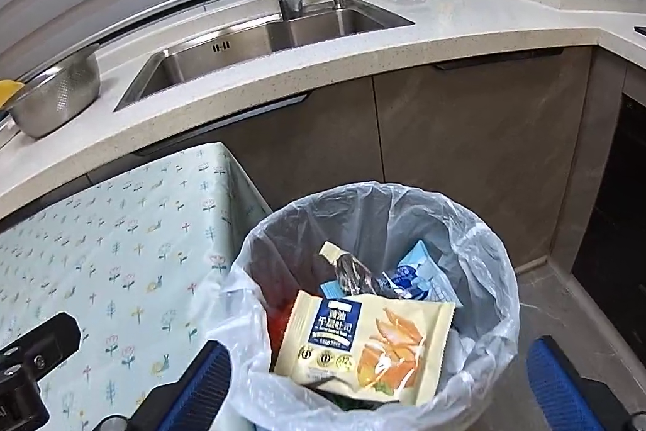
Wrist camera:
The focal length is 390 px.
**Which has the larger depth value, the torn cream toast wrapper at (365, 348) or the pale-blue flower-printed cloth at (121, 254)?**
The pale-blue flower-printed cloth

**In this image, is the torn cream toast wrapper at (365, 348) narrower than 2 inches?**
No

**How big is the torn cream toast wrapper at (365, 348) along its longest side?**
Approximately 5.5 inches

